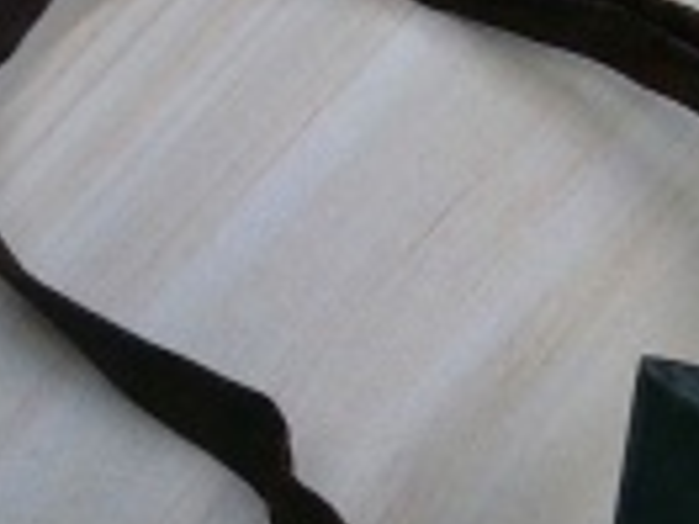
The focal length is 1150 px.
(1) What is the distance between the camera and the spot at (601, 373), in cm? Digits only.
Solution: 16.0
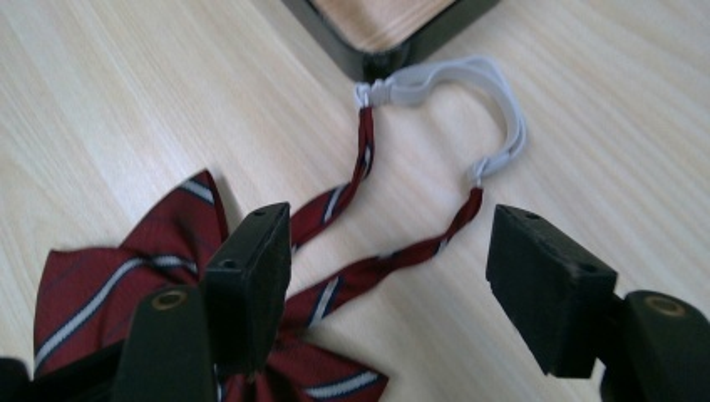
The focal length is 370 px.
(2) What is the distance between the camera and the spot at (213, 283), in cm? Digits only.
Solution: 6.6
